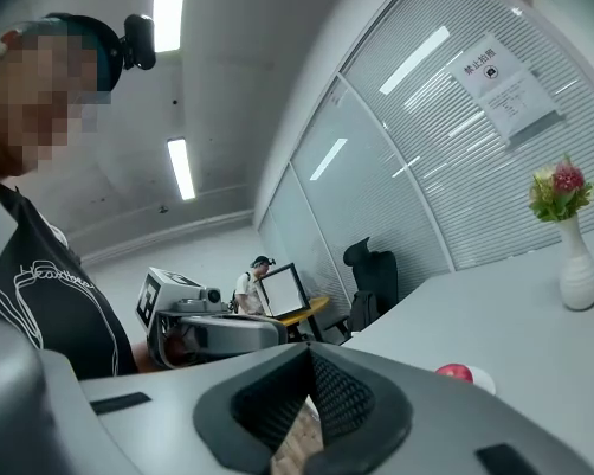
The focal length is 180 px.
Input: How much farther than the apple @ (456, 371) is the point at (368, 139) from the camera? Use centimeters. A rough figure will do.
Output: Approx. 97cm
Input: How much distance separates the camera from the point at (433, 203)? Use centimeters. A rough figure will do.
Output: Approx. 86cm
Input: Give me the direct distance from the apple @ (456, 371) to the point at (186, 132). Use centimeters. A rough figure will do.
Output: Approx. 361cm
